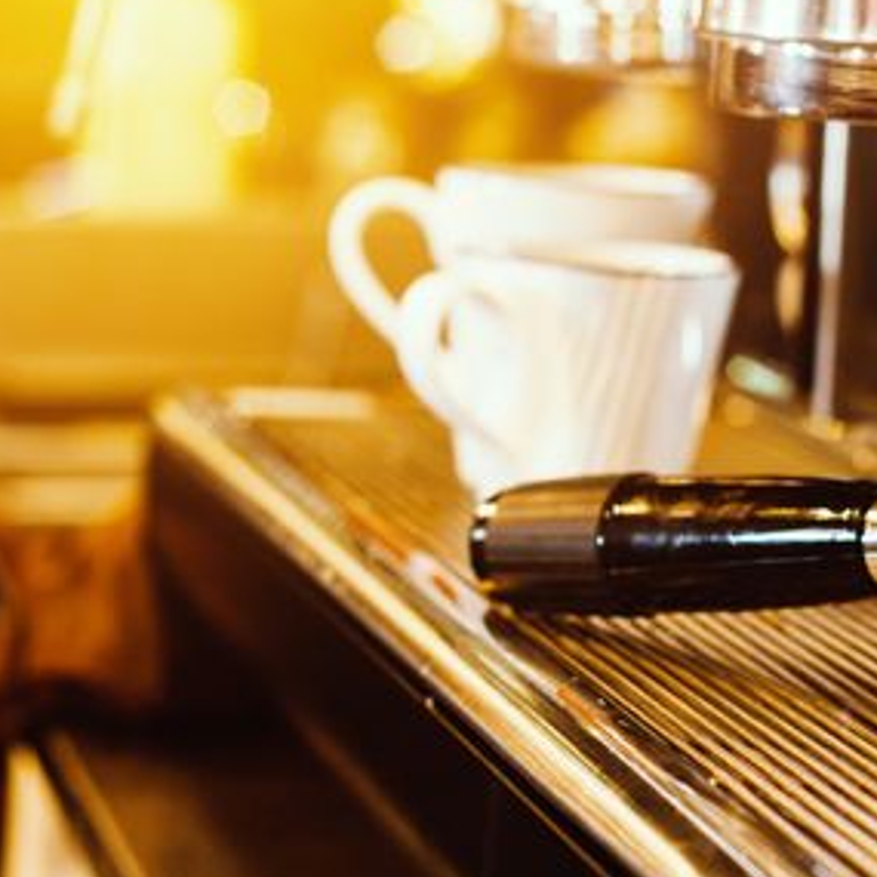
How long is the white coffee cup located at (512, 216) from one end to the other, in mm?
115
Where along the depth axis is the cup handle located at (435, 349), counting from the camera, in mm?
1080
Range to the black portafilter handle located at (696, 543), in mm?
950
